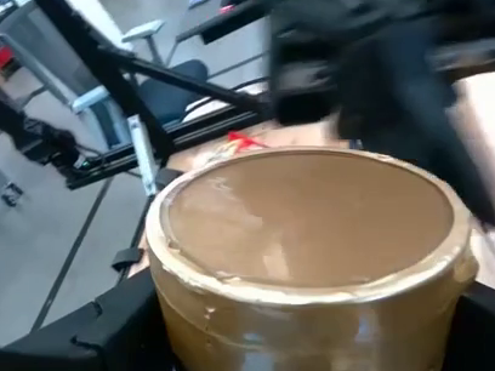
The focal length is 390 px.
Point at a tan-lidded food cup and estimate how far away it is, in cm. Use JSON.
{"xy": [307, 269], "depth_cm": 7.0}
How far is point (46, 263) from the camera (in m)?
2.331
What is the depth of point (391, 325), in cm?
6.4
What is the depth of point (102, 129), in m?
1.707
